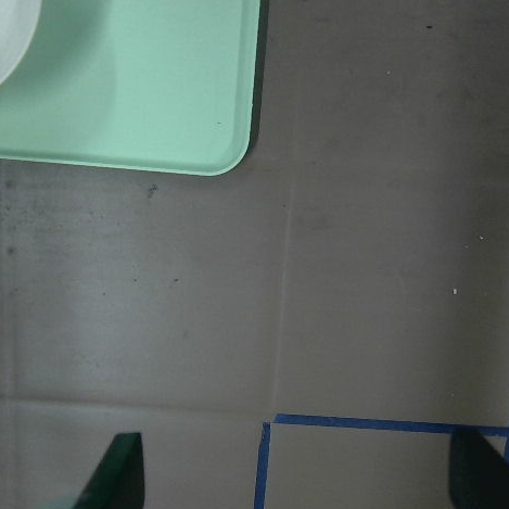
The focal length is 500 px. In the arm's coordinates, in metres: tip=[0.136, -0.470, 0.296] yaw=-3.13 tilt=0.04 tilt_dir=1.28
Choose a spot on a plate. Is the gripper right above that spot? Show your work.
Plate: pixel (4, 24)
Spot straight below the gripper: (274, 282)
Error right in the image ≈ -0.218 m
Error up in the image ≈ 0.223 m
Image right, in the arm's axes = (cos(yaw), sin(yaw)) = (cos(-3.13), sin(-3.13)) = (-1.000, -0.012)
Image up, in the arm's axes = (-sin(yaw), cos(yaw)) = (0.012, -1.000)
Move = error right × image right + error up × image up = -0.218 × (-1.000, -0.012) + 0.223 × (0.012, -1.000) = (0.221, -0.220) m
New position = tip + move = (0.136, -0.470) + (0.221, -0.220) = (0.357, -0.690) m
Distance to move = √(0.221² + (-0.220)²) = 0.312 m
Lined up (within 0.02 m)? 0.312 ≥ 0.02, so no
